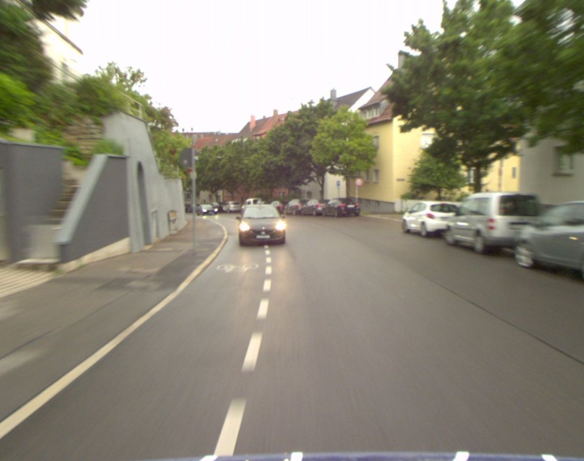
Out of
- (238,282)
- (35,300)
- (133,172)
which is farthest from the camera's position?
(133,172)

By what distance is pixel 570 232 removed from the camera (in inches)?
374

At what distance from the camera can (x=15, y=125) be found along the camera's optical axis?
10.8 meters

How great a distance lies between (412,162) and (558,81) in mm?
25151

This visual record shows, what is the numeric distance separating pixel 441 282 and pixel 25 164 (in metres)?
8.90

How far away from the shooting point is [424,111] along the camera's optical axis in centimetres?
2146

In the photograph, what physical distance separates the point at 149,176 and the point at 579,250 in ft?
45.1

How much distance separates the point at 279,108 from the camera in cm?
7658

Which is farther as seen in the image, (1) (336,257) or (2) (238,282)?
(1) (336,257)

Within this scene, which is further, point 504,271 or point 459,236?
point 459,236

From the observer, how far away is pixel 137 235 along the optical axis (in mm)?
14924

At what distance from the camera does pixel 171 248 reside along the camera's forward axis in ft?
56.2

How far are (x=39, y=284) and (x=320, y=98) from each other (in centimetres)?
3957

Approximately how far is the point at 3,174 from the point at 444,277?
9179 mm

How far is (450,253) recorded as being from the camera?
49.2ft

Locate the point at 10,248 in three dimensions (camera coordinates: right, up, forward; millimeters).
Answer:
(-5714, -342, 10040)

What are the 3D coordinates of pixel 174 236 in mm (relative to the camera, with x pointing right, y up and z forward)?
(-5185, -237, 21645)

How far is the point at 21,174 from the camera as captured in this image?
402 inches

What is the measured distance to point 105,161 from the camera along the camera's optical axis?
12.1 metres

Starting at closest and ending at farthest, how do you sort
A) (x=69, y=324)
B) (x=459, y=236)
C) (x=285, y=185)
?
(x=69, y=324) → (x=459, y=236) → (x=285, y=185)

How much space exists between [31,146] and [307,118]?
3392 centimetres

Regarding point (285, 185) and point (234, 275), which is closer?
point (234, 275)

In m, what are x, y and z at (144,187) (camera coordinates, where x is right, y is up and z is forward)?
(-5.09, 1.50, 16.89)
